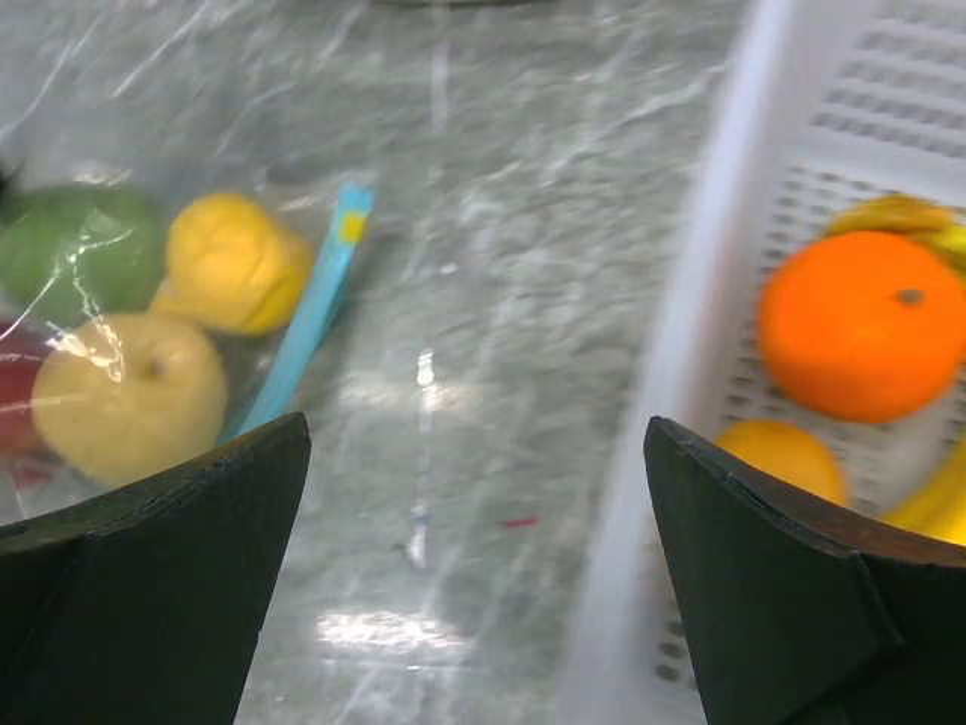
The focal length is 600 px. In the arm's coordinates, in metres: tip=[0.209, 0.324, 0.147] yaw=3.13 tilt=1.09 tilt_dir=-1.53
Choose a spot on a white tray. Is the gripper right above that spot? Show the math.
White tray: at (842, 106)
Going straight down, the gripper lands at: (517, 459)
Error right in the picture ≈ 0.170 m
Error up in the picture ≈ 0.179 m
Picture right, in the arm's axes = (cos(yaw), sin(yaw)) = (cos(3.13), sin(3.13)) = (-1.000, 0.012)
Picture up, in the arm's axes = (-sin(yaw), cos(yaw)) = (-0.012, -1.000)
Move = error right × picture right + error up × picture up = 0.170 × (-1.000, 0.012) + 0.179 × (-0.012, -1.000) = (-0.172, -0.177) m
Target = tip + move = (0.209, 0.324) + (-0.172, -0.177) = (0.037, 0.147) m
Length of the move = √((-0.172)² + (-0.177)²) = 0.247 m
Lined up (within 0.02 m)? 0.247 ≥ 0.02, so no
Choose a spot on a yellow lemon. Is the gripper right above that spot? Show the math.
Yellow lemon: at (779, 449)
Going straight down, the gripper lands at: (517, 459)
Error right in the picture ≈ 0.103 m
Error up in the picture ≈ 0.001 m
Picture right, in the arm's axes = (cos(yaw), sin(yaw)) = (cos(3.13), sin(3.13)) = (-1.000, 0.012)
Picture up, in the arm's axes = (-sin(yaw), cos(yaw)) = (-0.012, -1.000)
Move = error right × picture right + error up × picture up = 0.103 × (-1.000, 0.012) + 0.001 × (-0.012, -1.000) = (-0.103, 0.000) m
Target = tip + move = (0.209, 0.324) + (-0.103, 0.000) = (0.106, 0.324) m
Length of the move = √((-0.103)² + 0.000²) = 0.103 m
Lined up (within 0.02 m)? 0.103 ≥ 0.02, so no
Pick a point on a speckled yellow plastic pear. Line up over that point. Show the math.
Speckled yellow plastic pear: at (239, 268)
Going straight down, the gripper lands at: (517, 459)
Error right in the picture ≈ -0.118 m
Error up in the picture ≈ 0.081 m
Picture right, in the arm's axes = (cos(yaw), sin(yaw)) = (cos(3.13), sin(3.13)) = (-1.000, 0.012)
Picture up, in the arm's axes = (-sin(yaw), cos(yaw)) = (-0.012, -1.000)
Move = error right × picture right + error up × picture up = -0.118 × (-1.000, 0.012) + 0.081 × (-0.012, -1.000) = (0.117, -0.082) m
Target = tip + move = (0.209, 0.324) + (0.117, -0.082) = (0.326, 0.242) m
Length of the move = √(0.117² + (-0.082)²) = 0.143 m
Already lined up (within 0.02 m)? 0.143 ≥ 0.02, so no
